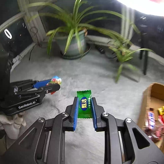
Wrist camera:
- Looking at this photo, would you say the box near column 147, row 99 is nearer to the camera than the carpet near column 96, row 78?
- yes
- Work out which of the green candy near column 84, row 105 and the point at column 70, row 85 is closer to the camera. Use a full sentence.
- In this photo, of the green candy near column 84, row 105 and the point at column 70, row 85, the one closer to the camera is the green candy near column 84, row 105.
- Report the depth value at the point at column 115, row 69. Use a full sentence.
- The point at column 115, row 69 has a depth from the camera of 268 mm.
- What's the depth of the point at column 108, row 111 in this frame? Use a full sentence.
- The camera is separated from the point at column 108, row 111 by 195 mm.
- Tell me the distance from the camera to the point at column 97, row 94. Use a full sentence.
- The picture puts the point at column 97, row 94 at a depth of 229 mm.
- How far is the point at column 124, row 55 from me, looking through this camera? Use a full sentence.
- The point at column 124, row 55 lies at roughly 201 mm from the camera.
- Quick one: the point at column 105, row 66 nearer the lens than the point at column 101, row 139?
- no
